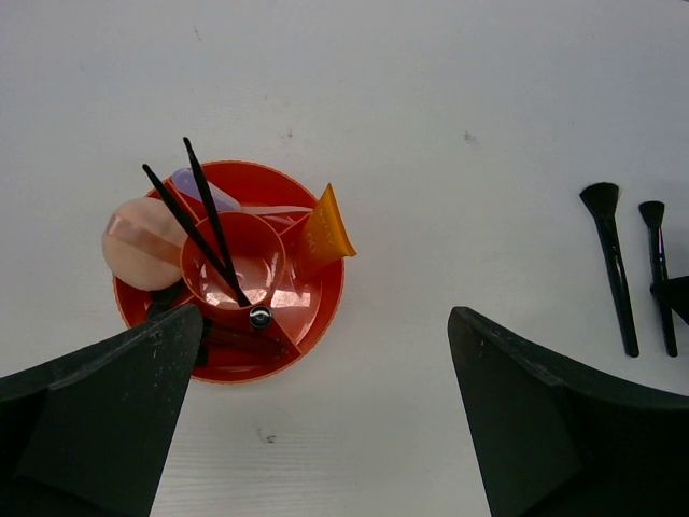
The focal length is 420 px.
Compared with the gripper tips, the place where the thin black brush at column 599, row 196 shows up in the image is higher.
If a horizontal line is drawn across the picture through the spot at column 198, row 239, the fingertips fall below it.
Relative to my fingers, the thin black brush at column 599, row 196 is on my right.
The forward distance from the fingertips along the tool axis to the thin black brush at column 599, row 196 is 11 inches.
